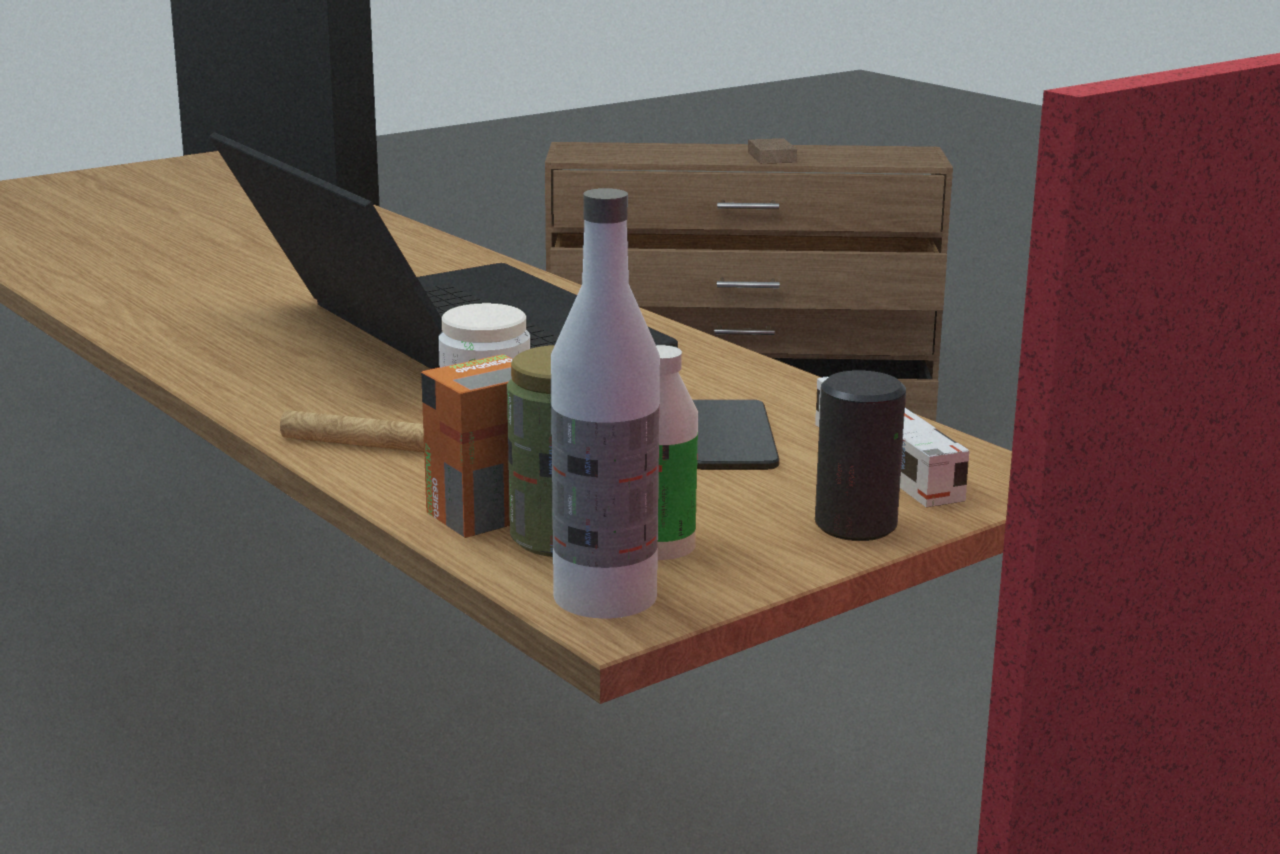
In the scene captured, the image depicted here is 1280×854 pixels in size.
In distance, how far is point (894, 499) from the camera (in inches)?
55.65

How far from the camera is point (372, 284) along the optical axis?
1755 millimetres

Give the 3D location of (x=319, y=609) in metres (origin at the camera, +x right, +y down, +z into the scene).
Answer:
(-0.515, 0.293, 2.890)

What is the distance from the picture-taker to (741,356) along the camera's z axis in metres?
1.839

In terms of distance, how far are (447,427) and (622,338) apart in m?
0.231

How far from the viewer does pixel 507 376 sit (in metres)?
1.407

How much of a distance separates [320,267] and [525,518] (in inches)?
23.72

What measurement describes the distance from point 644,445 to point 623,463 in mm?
20

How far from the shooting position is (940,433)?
151.0 centimetres

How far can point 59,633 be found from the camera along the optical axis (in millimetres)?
2806

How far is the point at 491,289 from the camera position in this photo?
2.014 meters

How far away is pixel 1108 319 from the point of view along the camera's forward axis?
84.8 centimetres

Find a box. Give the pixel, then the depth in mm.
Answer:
(467, 444), 1389 mm

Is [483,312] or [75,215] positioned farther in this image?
[75,215]

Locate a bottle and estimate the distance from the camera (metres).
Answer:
(605,431), 1.237 metres

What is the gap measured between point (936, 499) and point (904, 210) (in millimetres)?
1828

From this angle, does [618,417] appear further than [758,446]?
No

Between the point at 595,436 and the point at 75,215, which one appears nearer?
the point at 595,436

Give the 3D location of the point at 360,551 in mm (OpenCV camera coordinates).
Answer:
(-481, 214, 3098)
